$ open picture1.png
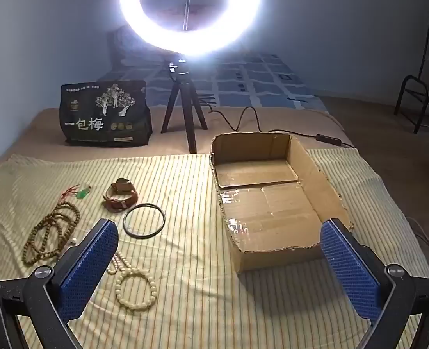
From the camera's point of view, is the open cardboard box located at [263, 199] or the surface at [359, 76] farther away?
The surface at [359, 76] sits farther back.
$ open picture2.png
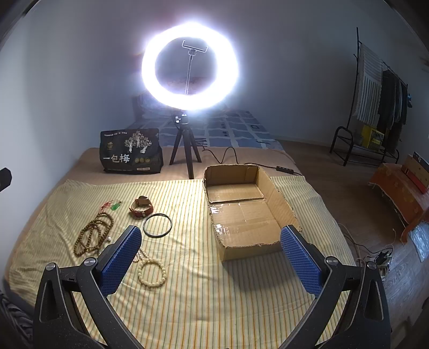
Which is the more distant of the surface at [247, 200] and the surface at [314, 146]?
the surface at [314, 146]
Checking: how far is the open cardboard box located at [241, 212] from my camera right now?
I'd estimate 0.399 metres.
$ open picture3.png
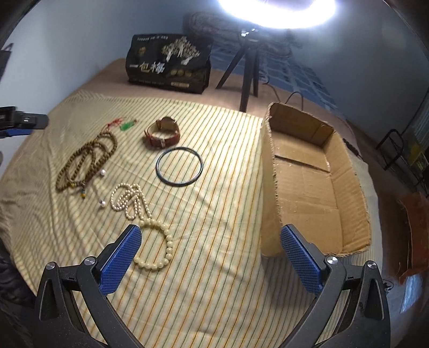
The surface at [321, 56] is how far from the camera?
About 0.942 metres from the camera.
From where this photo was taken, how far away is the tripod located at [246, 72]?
Maybe 0.304 metres.
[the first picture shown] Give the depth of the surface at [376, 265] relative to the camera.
0.067 metres from the camera.
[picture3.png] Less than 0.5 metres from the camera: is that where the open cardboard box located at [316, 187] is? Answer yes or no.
yes
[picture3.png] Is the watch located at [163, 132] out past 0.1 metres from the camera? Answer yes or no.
yes
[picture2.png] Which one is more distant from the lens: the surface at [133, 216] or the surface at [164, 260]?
The surface at [133, 216] is farther.
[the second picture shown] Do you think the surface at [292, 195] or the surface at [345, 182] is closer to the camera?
The surface at [292, 195] is closer to the camera.
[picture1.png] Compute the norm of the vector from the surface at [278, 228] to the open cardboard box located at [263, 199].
Estimated: 0.066 metres.
